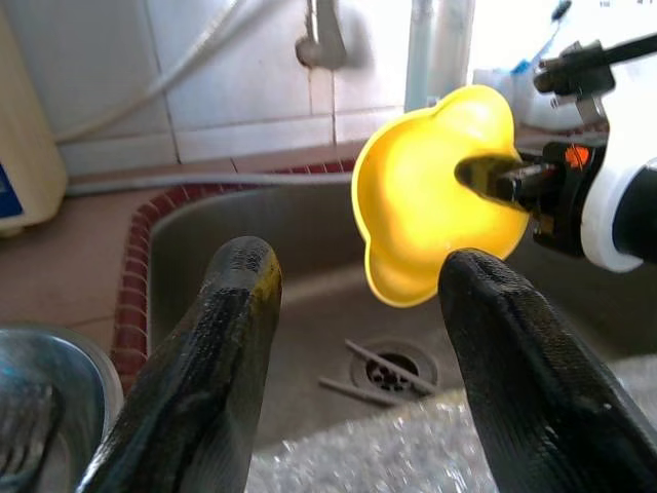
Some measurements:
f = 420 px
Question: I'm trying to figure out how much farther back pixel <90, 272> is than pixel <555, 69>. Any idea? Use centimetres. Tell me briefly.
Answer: About 10 centimetres further away.

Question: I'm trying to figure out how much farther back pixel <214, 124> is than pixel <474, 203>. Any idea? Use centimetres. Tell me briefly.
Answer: About 21 centimetres further away.

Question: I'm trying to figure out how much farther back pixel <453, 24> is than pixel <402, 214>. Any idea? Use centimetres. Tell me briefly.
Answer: About 19 centimetres further away.

